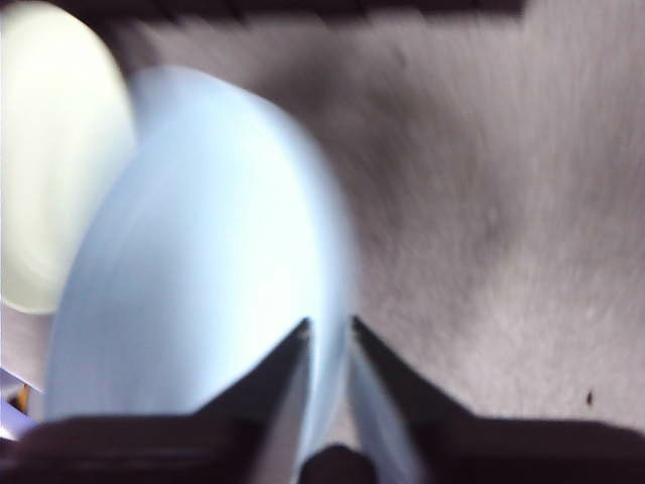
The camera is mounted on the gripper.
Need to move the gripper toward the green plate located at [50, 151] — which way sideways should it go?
left
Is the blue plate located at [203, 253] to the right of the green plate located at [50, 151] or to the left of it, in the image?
right
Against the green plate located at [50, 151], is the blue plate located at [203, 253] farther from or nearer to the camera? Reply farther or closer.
closer
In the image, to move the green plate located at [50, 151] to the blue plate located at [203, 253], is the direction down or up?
down
